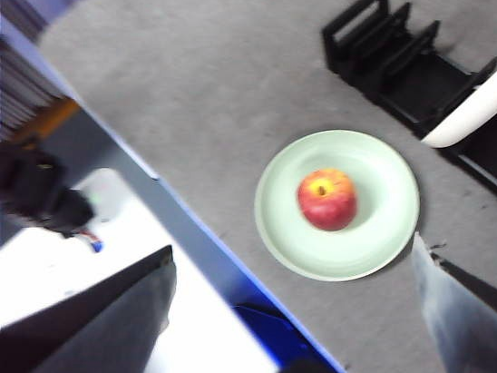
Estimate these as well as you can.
Question: fingertips to the apple at (327, 196) under 43 cm? Answer yes or no.
Answer: yes

Question: Which side of the fingers is the green plate at (349, 253) on, and how far over?
Answer: right: 6.4 cm

Question: What is the remaining forward travel for the fingers to reach the green plate at (349, 253)?
Answer: 31.3 cm

